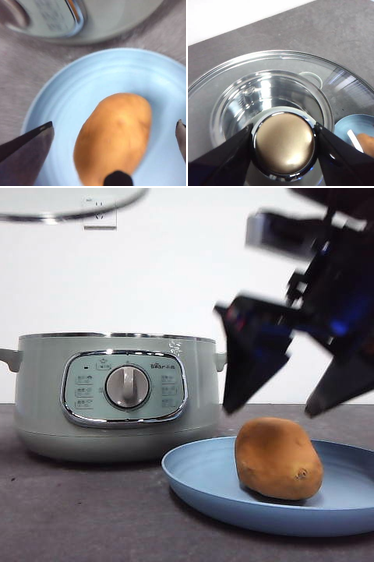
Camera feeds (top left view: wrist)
jaw tip to the plate located at (174,93) distance = 9.3 centimetres.
